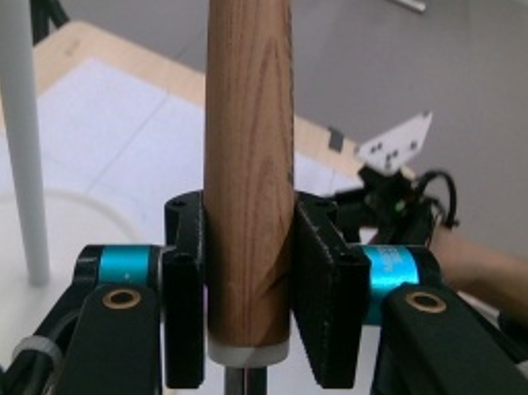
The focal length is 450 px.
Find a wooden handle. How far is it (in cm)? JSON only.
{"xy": [249, 101], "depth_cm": 9.1}
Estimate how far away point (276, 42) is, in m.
0.09
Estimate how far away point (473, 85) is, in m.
2.30
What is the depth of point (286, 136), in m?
0.09
